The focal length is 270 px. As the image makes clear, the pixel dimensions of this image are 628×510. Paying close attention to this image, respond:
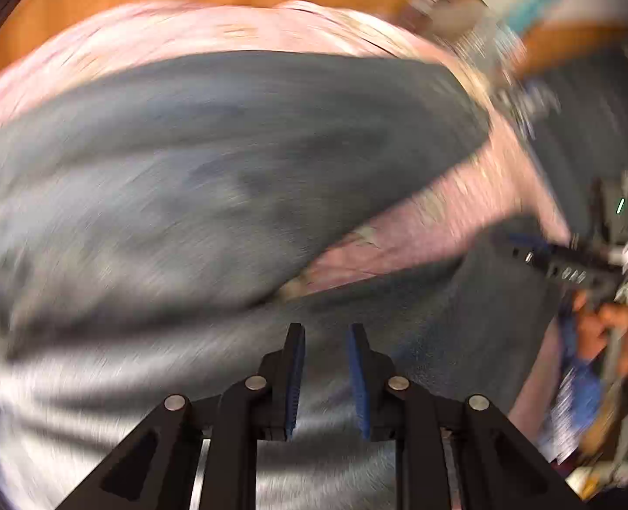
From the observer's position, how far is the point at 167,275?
13.2 cm

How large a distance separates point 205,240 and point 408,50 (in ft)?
1.431

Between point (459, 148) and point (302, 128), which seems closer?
point (302, 128)

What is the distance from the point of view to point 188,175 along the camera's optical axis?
15.2 cm

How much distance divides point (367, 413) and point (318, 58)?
32.9 centimetres

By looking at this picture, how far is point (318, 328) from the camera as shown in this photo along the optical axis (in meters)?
0.157

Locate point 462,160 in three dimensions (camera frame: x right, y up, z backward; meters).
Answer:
(0.194, 0.125, -0.294)

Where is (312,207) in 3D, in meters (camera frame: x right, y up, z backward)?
(-0.001, 0.033, -0.181)

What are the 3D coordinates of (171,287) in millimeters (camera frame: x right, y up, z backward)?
(-79, -17, -131)

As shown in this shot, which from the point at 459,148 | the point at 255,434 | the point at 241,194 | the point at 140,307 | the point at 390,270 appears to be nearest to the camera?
the point at 255,434

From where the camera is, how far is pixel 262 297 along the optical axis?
0.151m

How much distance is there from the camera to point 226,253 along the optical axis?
0.149m

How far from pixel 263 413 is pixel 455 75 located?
22.36 inches

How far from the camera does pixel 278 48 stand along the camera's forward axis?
0.226m

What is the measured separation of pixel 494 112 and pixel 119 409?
2.486 ft

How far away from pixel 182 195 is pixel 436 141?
285mm

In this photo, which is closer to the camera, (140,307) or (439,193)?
(140,307)

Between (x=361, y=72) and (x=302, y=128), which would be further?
(x=361, y=72)

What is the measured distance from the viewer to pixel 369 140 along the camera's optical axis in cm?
22.7

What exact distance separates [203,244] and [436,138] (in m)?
0.292

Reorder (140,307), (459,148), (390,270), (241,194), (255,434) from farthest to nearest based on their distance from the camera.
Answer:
(459,148) > (390,270) > (241,194) > (140,307) > (255,434)

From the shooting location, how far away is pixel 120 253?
123 millimetres

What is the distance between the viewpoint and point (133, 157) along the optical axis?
0.139 meters
